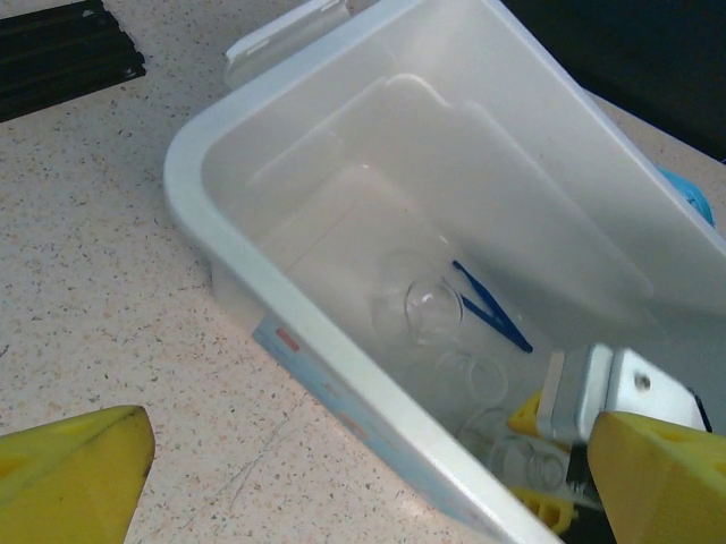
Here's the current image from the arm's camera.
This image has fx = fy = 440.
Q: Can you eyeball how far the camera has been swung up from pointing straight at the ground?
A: Approximately 28°
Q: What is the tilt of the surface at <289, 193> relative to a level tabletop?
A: Approximately 85°
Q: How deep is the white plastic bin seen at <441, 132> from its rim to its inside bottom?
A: Approximately 16.8 cm
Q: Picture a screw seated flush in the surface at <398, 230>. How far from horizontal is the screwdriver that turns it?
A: Approximately 89°
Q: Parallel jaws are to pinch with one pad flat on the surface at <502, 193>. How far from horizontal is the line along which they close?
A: Approximately 3°
